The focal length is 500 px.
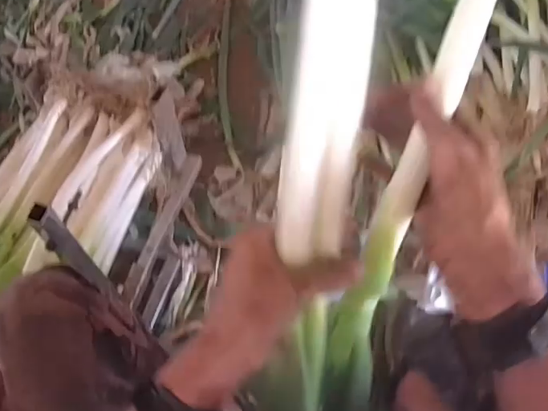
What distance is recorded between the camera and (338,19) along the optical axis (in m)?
0.287

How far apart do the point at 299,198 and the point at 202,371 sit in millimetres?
133

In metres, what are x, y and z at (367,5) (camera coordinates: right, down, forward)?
(0.056, -0.124, 0.283)

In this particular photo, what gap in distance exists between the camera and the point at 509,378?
273mm

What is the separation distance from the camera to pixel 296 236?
0.343 meters

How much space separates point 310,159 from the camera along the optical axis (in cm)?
32.1

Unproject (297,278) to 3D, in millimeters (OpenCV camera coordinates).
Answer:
(16, 49, 326)

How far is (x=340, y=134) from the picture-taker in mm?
317

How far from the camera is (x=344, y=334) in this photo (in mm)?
433

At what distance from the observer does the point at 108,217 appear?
70.8cm

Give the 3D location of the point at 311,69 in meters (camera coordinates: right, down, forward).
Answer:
(0.023, -0.085, 0.299)

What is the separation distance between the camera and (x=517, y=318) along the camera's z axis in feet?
0.897

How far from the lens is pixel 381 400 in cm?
75.8
